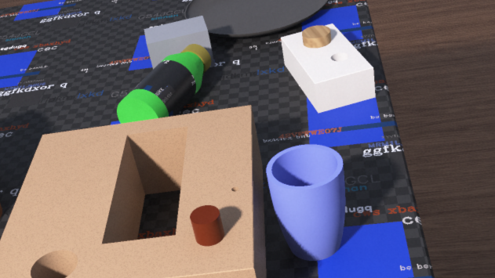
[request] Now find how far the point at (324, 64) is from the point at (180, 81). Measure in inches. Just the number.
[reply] 5.0
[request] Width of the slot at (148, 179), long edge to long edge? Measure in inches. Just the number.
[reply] 1.8
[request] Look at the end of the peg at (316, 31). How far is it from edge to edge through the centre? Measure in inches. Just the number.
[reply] 1.0
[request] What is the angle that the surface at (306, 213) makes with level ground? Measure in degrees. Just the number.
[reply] 88
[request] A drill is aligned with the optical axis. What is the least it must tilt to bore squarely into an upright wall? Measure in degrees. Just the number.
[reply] 33
